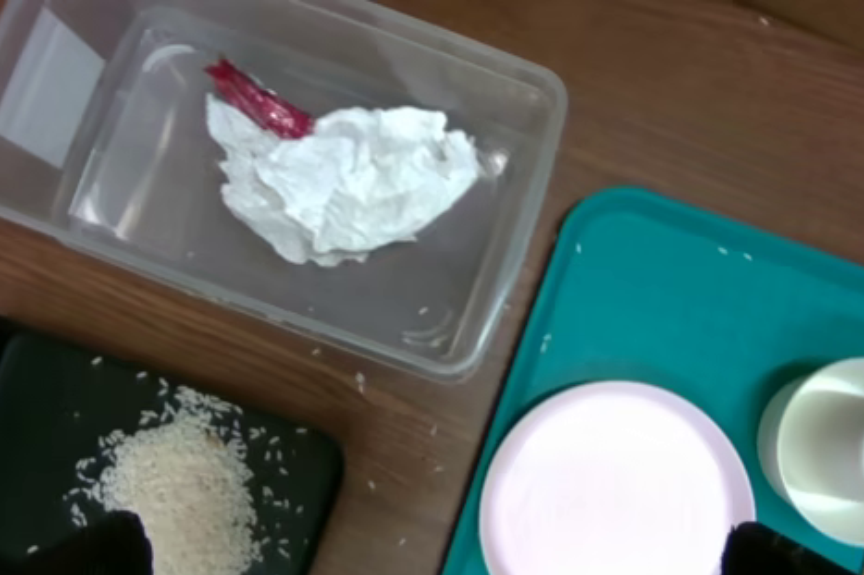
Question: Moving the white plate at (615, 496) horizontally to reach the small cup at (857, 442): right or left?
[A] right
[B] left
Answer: [A] right

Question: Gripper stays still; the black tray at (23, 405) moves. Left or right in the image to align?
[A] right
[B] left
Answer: [A] right

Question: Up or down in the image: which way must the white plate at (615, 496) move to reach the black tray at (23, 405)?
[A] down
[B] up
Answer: [B] up

